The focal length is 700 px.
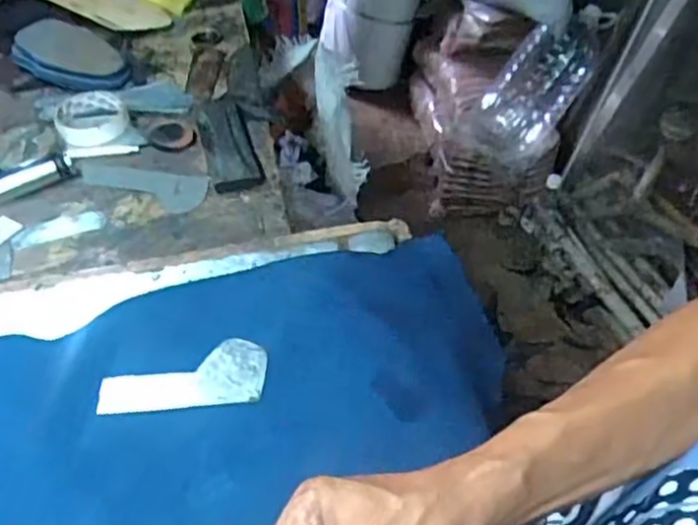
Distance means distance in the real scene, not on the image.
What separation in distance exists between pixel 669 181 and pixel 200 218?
4.761 ft

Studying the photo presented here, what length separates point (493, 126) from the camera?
1.85 metres

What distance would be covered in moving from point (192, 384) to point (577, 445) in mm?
322

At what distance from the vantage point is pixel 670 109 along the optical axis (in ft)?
5.83

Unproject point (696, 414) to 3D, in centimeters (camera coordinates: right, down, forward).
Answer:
(18.0, 7.8, 36.5)

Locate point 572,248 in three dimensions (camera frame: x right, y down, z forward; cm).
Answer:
(58.2, -3.6, 182.8)

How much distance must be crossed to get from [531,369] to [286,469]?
120.9 centimetres

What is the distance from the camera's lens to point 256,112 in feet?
2.86

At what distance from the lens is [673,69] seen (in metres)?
1.73

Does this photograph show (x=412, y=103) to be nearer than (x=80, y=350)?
No

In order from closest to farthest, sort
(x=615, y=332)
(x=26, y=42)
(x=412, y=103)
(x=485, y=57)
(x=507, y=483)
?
(x=507, y=483) < (x=26, y=42) < (x=615, y=332) < (x=485, y=57) < (x=412, y=103)

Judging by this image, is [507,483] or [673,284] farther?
[673,284]

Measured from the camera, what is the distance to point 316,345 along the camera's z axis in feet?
1.92

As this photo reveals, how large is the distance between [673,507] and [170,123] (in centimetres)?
70.7

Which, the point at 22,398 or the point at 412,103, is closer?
the point at 22,398

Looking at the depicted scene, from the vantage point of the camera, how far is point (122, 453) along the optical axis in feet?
1.77

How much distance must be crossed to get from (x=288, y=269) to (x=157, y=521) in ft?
0.78

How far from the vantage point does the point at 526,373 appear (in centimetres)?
163.1

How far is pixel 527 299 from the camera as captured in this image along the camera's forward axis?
1.83 m

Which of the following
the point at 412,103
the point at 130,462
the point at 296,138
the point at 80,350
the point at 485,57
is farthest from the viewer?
the point at 412,103

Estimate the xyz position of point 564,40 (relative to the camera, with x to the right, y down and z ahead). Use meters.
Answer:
(0.539, -0.554, 1.748)

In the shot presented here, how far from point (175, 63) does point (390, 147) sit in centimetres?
132.3

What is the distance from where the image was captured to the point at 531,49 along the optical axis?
1757 mm
